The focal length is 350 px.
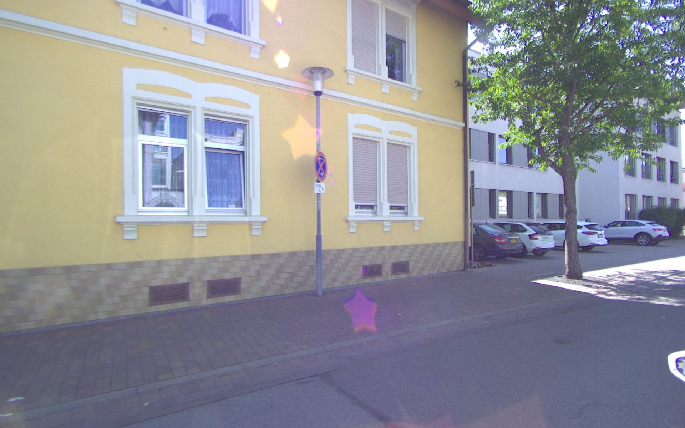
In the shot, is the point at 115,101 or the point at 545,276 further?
the point at 545,276

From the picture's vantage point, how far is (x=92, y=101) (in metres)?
5.38

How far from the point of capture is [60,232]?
5.17 m

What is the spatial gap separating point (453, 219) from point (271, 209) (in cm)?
579

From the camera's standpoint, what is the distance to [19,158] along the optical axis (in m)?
4.92

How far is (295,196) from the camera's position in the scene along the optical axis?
7416mm

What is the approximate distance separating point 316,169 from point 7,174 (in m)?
4.64

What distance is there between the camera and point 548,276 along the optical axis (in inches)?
344

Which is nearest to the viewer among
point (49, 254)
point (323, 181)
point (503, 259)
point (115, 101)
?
point (49, 254)

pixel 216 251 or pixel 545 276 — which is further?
pixel 545 276

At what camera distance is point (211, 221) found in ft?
21.1

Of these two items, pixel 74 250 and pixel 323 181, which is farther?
pixel 323 181

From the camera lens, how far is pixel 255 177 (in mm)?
6885

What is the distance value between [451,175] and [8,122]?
31.3ft

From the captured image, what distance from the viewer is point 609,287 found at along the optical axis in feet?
25.8

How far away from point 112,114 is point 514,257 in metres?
12.4

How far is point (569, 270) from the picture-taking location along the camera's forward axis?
9.28 metres

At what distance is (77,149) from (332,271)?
504 centimetres

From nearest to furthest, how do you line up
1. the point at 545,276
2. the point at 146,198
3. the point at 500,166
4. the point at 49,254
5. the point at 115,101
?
the point at 49,254, the point at 115,101, the point at 146,198, the point at 545,276, the point at 500,166

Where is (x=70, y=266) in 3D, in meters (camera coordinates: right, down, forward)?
(-4.09, 0.71, 5.22)

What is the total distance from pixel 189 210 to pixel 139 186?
37.1 inches

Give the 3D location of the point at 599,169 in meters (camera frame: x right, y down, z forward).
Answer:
(18.76, -3.31, 25.95)

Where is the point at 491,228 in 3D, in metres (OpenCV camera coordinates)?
(5.37, 0.43, 12.91)
